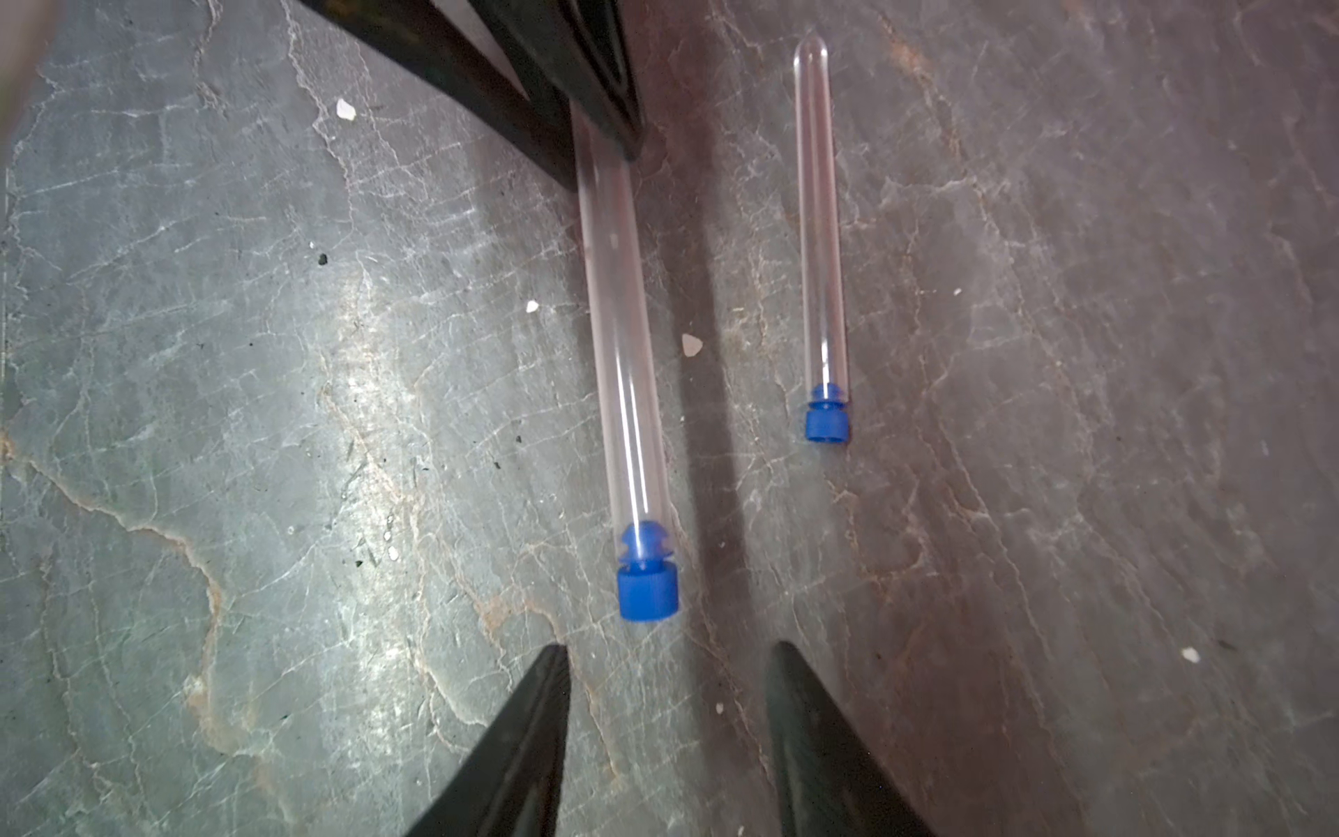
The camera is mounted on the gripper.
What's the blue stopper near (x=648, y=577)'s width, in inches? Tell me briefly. The blue stopper near (x=648, y=577) is roughly 0.6in across.
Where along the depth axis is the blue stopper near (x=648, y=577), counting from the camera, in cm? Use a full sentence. From the viewpoint of this photo, the blue stopper near (x=648, y=577) is 11.3cm away.
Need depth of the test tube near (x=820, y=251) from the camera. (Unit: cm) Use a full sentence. In this image, the depth of the test tube near (x=820, y=251) is roughly 19.7cm.
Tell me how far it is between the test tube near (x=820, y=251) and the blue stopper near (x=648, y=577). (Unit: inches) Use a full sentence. The real-world distance between the test tube near (x=820, y=251) and the blue stopper near (x=648, y=577) is approximately 5.8in.
